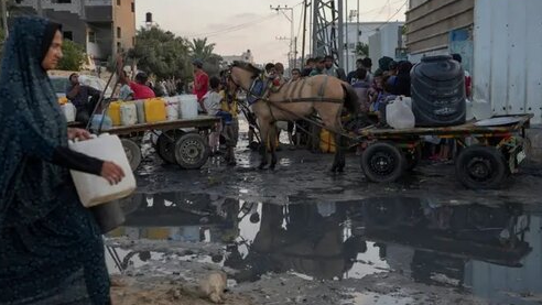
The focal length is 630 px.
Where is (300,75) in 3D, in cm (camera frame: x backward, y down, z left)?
(-1477, -180, -68)

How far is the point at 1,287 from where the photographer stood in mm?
3306

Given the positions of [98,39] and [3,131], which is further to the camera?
[98,39]

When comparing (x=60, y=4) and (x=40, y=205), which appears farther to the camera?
(x=60, y=4)

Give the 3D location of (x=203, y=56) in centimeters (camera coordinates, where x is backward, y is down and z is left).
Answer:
(-7448, -1131, 800)

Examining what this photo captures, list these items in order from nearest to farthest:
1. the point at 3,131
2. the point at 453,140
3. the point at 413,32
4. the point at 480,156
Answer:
1. the point at 3,131
2. the point at 480,156
3. the point at 453,140
4. the point at 413,32

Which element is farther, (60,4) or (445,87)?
(60,4)

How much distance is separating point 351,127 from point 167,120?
150 inches

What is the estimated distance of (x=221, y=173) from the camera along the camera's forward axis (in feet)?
37.0

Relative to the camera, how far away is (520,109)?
38.8 ft

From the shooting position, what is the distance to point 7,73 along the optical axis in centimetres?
324

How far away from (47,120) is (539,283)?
4073mm

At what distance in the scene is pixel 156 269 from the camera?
18.8ft

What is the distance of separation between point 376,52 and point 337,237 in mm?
30693

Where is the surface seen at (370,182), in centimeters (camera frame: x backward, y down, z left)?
(-975, 46, -153)

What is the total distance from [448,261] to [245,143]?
11.7 metres

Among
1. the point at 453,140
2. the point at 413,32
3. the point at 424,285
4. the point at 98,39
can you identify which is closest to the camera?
the point at 424,285

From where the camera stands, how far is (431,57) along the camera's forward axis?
30.0 feet

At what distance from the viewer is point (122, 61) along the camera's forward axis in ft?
15.8

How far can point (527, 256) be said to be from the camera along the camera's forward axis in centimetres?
603

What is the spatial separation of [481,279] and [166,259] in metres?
2.85

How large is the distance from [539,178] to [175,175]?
596cm

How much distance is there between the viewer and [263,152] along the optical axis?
1150cm
